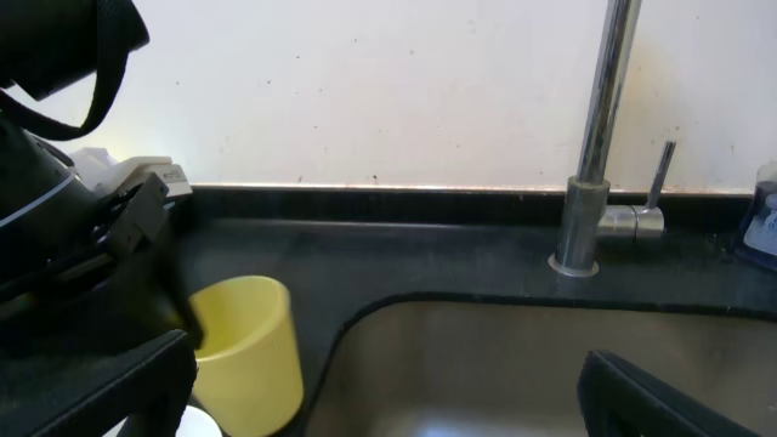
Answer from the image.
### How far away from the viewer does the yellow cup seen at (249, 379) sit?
Approximately 216 millimetres

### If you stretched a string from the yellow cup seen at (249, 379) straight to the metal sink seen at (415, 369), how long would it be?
Approximately 192 millimetres

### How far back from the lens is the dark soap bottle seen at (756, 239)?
Approximately 417 millimetres

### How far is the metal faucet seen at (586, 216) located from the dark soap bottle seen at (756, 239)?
Approximately 205 millimetres

